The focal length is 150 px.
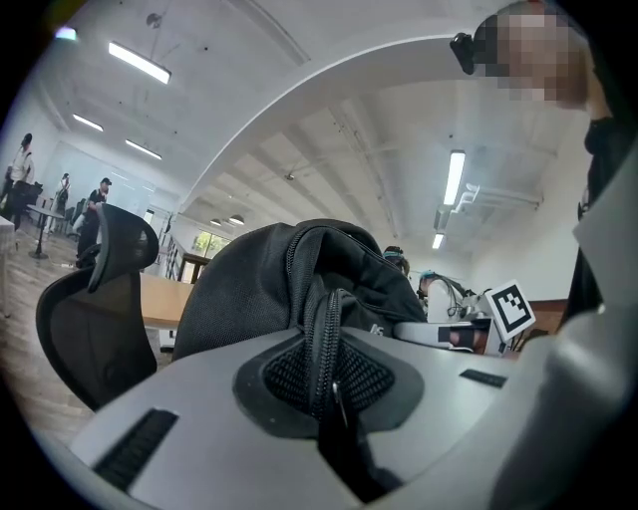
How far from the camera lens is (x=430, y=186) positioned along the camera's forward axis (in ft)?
9.209

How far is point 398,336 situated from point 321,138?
342.3 centimetres

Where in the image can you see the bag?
(260, 290)

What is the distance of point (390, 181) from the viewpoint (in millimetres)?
3128

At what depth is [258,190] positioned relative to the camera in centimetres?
505.9

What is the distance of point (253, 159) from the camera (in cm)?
365.6

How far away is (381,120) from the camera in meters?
1.783

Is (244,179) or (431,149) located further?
(244,179)

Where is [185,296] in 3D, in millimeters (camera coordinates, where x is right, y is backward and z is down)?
(-1157, -995, 357)

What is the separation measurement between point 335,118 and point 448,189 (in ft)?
6.804

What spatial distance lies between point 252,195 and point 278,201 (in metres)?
1.088

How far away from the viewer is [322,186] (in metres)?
4.381

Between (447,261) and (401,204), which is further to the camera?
(447,261)

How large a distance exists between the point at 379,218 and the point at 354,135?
146.46 inches

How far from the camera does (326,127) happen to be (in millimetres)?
2266

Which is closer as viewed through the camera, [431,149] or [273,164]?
[431,149]

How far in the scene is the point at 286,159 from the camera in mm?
3491

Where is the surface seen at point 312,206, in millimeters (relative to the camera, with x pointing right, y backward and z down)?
(-390, -5891, -1934)
